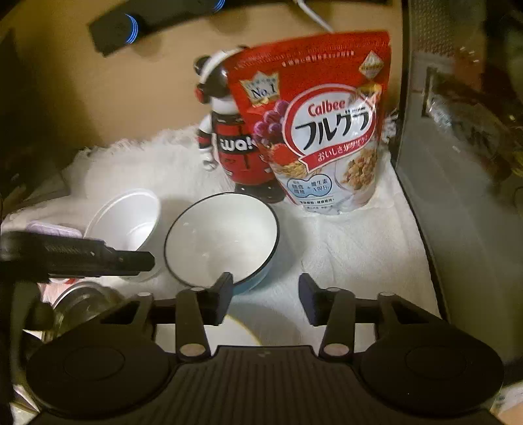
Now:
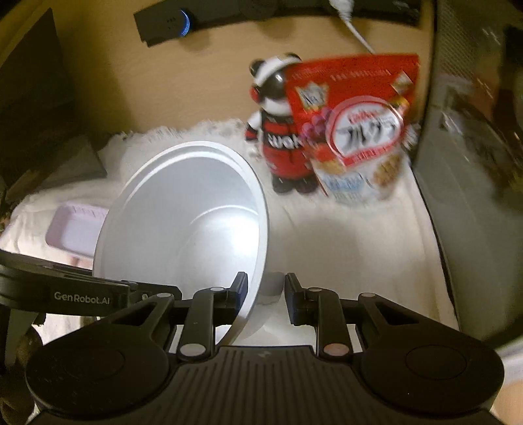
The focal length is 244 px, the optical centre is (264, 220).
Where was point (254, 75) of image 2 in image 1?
[199, 73]
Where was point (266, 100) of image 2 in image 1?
[212, 99]
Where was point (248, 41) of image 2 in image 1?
[200, 40]
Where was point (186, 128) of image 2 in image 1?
[147, 139]
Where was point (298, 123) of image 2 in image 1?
[248, 121]
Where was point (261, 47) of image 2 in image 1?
[214, 44]
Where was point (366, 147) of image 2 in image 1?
[333, 143]
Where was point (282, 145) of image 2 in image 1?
[234, 149]
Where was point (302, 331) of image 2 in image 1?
hidden
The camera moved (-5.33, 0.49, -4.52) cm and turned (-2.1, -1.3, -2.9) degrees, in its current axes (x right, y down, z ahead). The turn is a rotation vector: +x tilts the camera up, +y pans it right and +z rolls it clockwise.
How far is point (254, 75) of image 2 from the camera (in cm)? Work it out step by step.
Match in image 1: (199, 73)
Lens distortion: too large to triangulate
Depth ~ 30.5 cm
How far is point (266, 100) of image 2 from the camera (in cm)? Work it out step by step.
Match in image 1: (212, 99)
Lens distortion: too large to triangulate
Depth ~ 30.9 cm
